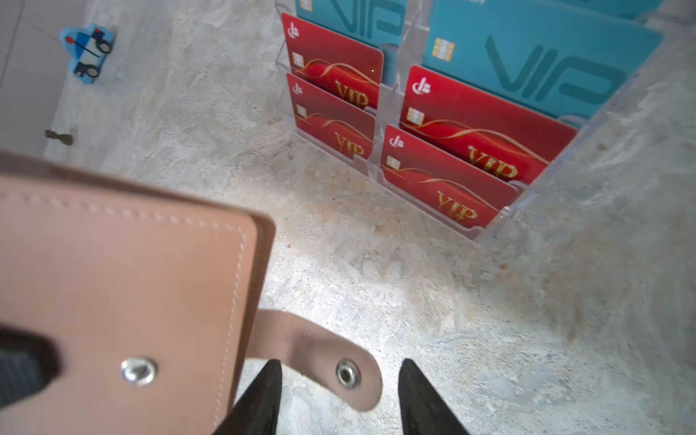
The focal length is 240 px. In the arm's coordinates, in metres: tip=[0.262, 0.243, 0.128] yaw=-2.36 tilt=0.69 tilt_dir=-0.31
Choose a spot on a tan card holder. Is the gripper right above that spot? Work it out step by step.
Tan card holder: at (134, 268)
Spot straight below the gripper: (384, 317)
Offset right in the picture ≈ -0.032 m
Offset up in the picture ≈ 0.037 m
Picture right, in the arm's axes = (cos(yaw), sin(yaw)) = (cos(-2.36), sin(-2.36)) = (-0.710, -0.704)
Picture up, in the arm's axes = (-sin(yaw), cos(yaw)) = (0.704, -0.710)
Move = offset right × picture right + offset up × picture up = -0.032 × (-0.710, -0.704) + 0.037 × (0.704, -0.710) = (0.049, -0.004) m
Target = tip + move = (0.262, 0.243) + (0.049, -0.004) = (0.311, 0.239) m
Length of the move = √(0.049² + (-0.004)²) = 0.049 m
Lined up (within 0.02 m)? 0.049 ≥ 0.02, so no
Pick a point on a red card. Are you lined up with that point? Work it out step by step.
Red card: at (508, 139)
Spot straight below the gripper: (384, 317)
Offset right in the picture ≈ 0.080 m
Offset up in the picture ≈ 0.101 m
Picture right, in the arm's axes = (cos(yaw), sin(yaw)) = (cos(-2.36), sin(-2.36)) = (-0.710, -0.704)
Picture up, in the arm's axes = (-sin(yaw), cos(yaw)) = (0.704, -0.710)
Move = offset right × picture right + offset up × picture up = 0.080 × (-0.710, -0.704) + 0.101 × (0.704, -0.710) = (0.014, -0.128) m
Target = tip + move = (0.262, 0.243) + (0.014, -0.128) = (0.276, 0.115) m
Length of the move = √(0.014² + (-0.128)²) = 0.129 m
Lined up (within 0.02 m)? 0.129 ≥ 0.02, so no
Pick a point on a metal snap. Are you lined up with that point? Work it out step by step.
Metal snap: at (139, 369)
Spot straight below the gripper: (384, 317)
Offset right in the picture ≈ -0.044 m
Offset up in the picture ≈ 0.011 m (measured in the arm's xy plane; from this camera angle, the point appears below the landing spot)
Picture right, in the arm's axes = (cos(yaw), sin(yaw)) = (cos(-2.36), sin(-2.36)) = (-0.710, -0.704)
Picture up, in the arm's axes = (-sin(yaw), cos(yaw)) = (0.704, -0.710)
Move = offset right × picture right + offset up × picture up = -0.044 × (-0.710, -0.704) + 0.011 × (0.704, -0.710) = (0.039, 0.023) m
Target = tip + move = (0.262, 0.243) + (0.039, 0.023) = (0.301, 0.266) m
Length of the move = √(0.039² + 0.023²) = 0.045 m
Lined up (within 0.02 m)? 0.045 ≥ 0.02, so no
